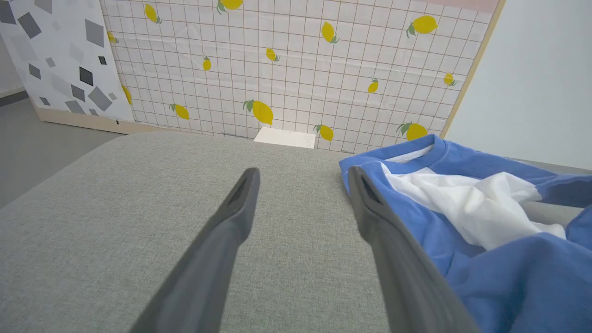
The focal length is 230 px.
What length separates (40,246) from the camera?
0.643 ft

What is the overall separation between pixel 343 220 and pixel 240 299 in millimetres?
128

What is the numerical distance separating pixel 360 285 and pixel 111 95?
1.20m

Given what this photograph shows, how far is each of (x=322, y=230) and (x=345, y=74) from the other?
68.0 centimetres

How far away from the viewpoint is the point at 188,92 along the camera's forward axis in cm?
90.8

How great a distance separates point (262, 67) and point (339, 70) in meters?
0.27

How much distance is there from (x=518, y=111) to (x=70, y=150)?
194.0cm

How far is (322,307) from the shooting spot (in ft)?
0.56

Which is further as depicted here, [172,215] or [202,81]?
[202,81]

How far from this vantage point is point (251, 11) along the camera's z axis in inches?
28.50

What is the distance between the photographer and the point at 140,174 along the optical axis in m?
0.30

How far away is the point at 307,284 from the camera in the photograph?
18.6cm

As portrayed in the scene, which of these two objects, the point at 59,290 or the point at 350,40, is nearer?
the point at 59,290

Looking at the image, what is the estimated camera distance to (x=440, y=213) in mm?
256

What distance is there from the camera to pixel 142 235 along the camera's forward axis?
0.21 metres

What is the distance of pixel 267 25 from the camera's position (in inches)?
29.14

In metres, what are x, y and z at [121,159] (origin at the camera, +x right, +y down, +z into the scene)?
(-0.252, 0.002, 0.330)

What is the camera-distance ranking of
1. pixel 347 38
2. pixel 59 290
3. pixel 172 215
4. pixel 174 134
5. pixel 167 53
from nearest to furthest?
pixel 59 290 < pixel 172 215 < pixel 174 134 < pixel 347 38 < pixel 167 53

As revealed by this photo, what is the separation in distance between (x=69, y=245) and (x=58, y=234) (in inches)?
0.98

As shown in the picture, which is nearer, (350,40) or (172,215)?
(172,215)

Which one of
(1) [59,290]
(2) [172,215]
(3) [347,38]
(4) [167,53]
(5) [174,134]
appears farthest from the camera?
(4) [167,53]

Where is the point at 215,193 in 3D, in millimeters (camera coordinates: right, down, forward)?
(-93, 42, 272)

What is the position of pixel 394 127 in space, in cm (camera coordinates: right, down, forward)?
(38.4, -11.7, 86.4)
